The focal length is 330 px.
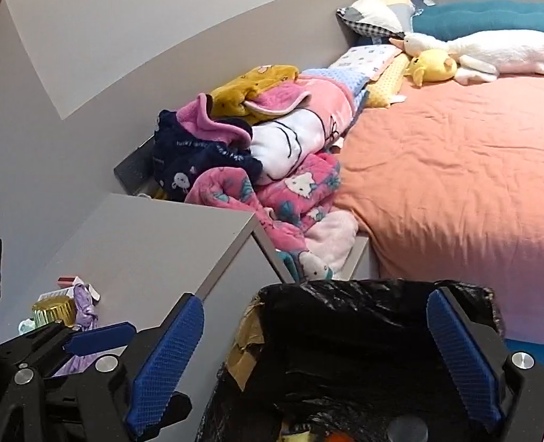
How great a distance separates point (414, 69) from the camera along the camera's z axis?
1.119m

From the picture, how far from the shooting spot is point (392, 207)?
0.726 m

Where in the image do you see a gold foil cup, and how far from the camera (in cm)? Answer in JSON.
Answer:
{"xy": [53, 310], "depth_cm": 36.0}

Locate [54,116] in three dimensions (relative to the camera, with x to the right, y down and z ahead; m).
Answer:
(-0.498, -0.223, 0.586)

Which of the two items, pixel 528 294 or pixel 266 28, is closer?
pixel 528 294

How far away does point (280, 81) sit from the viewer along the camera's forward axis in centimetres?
89.2

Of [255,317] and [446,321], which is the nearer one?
[446,321]

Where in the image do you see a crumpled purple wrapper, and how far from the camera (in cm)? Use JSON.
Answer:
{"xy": [83, 303], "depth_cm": 38.9}

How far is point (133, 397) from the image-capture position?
0.070 meters

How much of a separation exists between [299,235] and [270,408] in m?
0.355

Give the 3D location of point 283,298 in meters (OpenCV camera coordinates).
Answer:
(0.015, 0.105, 0.435)

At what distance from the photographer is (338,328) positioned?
1.425 ft

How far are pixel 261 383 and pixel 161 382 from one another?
0.391 metres

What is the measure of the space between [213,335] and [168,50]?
75.8 cm

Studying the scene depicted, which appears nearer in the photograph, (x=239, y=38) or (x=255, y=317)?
(x=255, y=317)

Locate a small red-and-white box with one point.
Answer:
(69, 280)

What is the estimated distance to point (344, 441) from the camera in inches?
15.60

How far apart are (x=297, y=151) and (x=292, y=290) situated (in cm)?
46.2

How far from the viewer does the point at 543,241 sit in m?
0.499

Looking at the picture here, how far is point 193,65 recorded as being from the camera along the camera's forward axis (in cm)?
86.1
